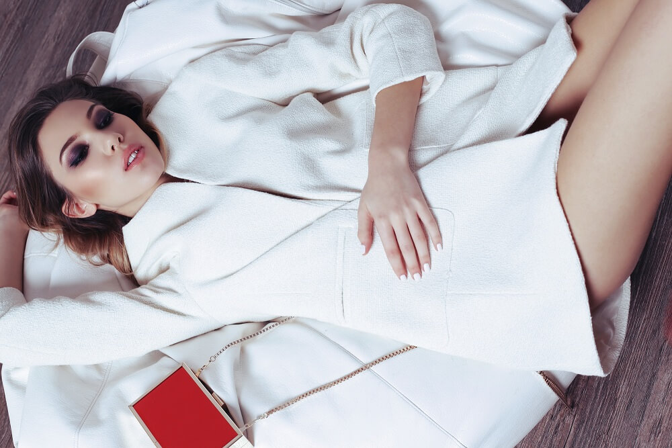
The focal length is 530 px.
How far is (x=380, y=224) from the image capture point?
93 cm

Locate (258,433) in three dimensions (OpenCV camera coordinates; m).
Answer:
(-0.15, 0.40, 1.00)

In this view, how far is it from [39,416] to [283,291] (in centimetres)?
55

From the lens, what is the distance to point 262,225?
1075mm

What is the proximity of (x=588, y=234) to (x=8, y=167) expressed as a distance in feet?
5.22

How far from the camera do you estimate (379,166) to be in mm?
967

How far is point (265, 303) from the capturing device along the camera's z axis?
105 centimetres

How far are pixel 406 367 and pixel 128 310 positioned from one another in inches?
22.9

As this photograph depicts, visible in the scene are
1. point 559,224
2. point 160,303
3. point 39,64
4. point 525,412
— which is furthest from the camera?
point 39,64

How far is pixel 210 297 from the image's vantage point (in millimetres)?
1092

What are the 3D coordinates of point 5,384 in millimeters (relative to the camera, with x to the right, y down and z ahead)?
(-743, 361, 1182)

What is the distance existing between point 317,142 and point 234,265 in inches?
12.0

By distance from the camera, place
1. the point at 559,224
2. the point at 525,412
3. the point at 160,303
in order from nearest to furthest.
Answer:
1. the point at 559,224
2. the point at 525,412
3. the point at 160,303

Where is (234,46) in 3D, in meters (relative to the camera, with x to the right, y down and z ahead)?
(-0.25, -0.43, 1.28)

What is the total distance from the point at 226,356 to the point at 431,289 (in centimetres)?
46

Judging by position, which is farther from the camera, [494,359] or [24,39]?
[24,39]

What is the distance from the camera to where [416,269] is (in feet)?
2.98

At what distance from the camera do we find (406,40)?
1067mm

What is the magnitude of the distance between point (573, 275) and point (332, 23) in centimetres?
94

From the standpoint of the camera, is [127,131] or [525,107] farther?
[127,131]

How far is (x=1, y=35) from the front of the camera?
170 cm

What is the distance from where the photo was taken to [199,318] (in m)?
1.13

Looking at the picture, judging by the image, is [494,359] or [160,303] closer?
[494,359]
